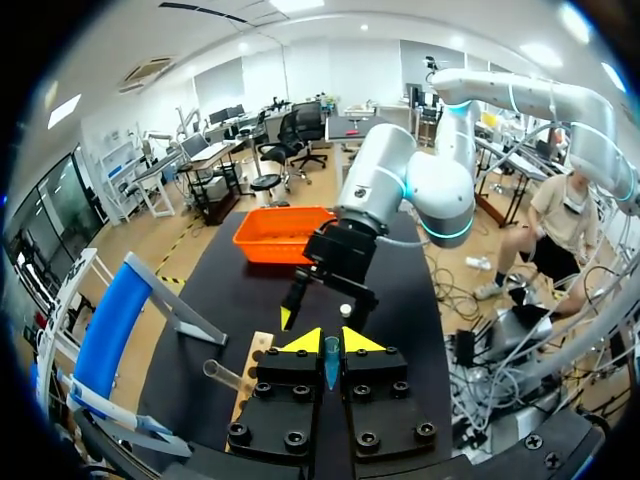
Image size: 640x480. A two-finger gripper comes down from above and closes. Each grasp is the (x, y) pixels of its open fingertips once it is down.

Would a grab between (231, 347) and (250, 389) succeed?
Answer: No

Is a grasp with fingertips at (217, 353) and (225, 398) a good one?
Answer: Yes

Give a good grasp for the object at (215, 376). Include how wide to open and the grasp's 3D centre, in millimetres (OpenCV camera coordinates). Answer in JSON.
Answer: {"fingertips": [[216, 388], [229, 360]], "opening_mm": 41, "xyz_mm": [-128, 147, 197]}

